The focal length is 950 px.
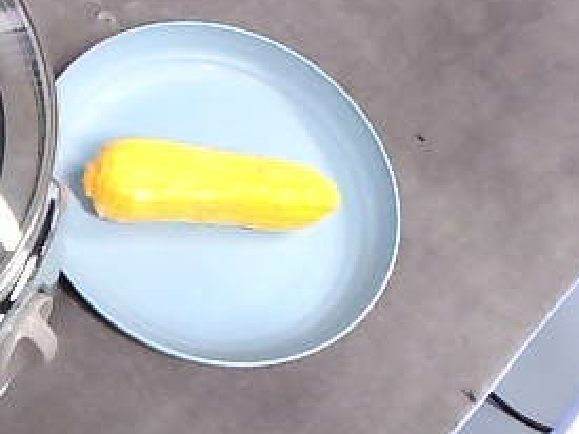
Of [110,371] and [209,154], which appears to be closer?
[110,371]

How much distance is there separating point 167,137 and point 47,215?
181 millimetres

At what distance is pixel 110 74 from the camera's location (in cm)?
52.0

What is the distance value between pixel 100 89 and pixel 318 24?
0.151 meters

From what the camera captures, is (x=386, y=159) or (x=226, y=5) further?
(x=226, y=5)

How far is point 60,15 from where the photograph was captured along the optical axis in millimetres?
540

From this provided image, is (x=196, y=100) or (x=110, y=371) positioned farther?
(x=196, y=100)

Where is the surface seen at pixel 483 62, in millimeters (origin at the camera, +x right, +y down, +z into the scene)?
(122, -97, 626)

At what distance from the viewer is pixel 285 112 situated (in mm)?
551

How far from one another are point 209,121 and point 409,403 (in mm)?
189

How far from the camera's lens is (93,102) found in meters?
0.513

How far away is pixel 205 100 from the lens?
0.539 meters

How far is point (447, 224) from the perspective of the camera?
22.12 inches

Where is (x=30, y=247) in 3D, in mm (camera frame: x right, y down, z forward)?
(-92, 11, 336)

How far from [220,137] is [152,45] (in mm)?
61

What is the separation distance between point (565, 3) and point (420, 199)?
0.202 m

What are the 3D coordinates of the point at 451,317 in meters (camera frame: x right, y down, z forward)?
(0.090, 0.056, 0.534)

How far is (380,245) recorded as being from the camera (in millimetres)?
524

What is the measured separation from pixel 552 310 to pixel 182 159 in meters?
0.233

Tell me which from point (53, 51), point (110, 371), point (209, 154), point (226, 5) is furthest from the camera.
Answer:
point (226, 5)

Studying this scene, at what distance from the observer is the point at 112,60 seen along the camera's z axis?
0.520m

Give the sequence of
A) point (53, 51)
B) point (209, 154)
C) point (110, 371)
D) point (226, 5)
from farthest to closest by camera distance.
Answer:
point (226, 5), point (53, 51), point (209, 154), point (110, 371)

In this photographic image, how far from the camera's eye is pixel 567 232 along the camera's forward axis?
0.585 meters
